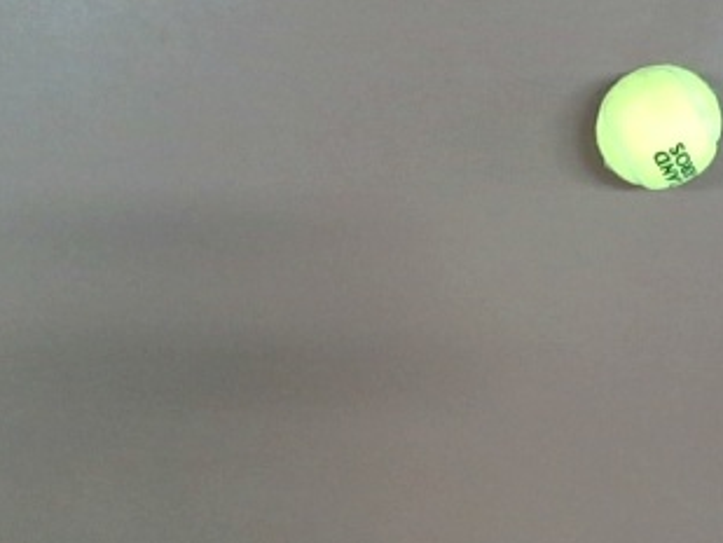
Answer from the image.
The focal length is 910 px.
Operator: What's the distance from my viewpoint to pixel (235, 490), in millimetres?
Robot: About 603 millimetres.
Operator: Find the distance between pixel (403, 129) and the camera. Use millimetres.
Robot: About 527 millimetres.
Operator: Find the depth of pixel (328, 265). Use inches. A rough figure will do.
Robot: About 22 inches.
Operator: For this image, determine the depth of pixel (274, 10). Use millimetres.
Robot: About 524 millimetres.
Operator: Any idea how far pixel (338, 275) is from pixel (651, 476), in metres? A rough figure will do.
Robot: About 0.23 metres.
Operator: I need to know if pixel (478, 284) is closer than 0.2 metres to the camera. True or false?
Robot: False.
